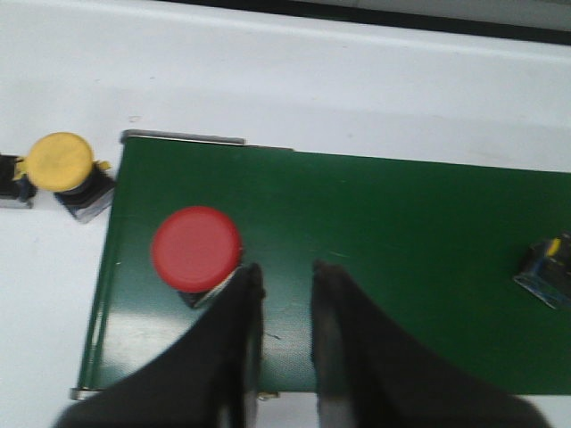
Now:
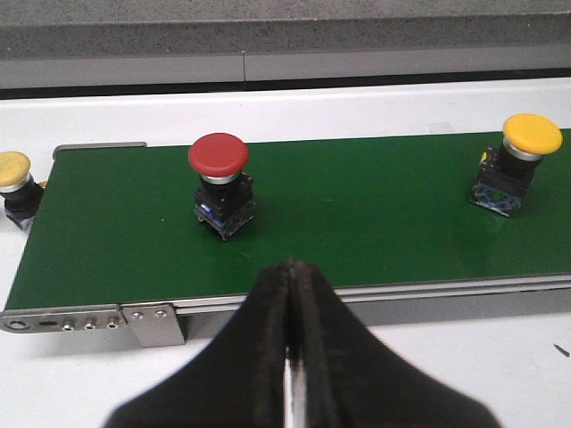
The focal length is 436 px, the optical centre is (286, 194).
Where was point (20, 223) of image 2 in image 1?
[75, 213]
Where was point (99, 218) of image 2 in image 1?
hidden
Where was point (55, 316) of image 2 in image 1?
hidden
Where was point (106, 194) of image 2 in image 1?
hidden
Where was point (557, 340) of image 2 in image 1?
out of view
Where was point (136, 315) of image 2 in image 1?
hidden
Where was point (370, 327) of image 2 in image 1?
hidden
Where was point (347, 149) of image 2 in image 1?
[503, 185]
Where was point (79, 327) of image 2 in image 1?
hidden
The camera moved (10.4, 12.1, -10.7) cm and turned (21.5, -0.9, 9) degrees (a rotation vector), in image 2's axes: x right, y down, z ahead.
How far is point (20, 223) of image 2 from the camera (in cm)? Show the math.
In image 1: (75, 213)
Lens distortion: small
Corrected for the turn = (75, 213) rotated by (-21.5, 0.9, -9) degrees = (81, 424)
Parallax in y = 424 − 223 = 201 px
Pixels from centre = 424 − 194 = 230 px
Depth = (focal length × move down − pixels from centre × move ahead) ÷ parallax = (436 × 12.1 − 230 × (-10.7)) ÷ 201 = (5275.6 − (-2461)) ÷ 201 = 7736.6 ÷ 201 = 38.5 cm
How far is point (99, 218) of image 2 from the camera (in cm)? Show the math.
In image 1: hidden, so can't triangulate
Estimated depth ≈ 33.4 cm
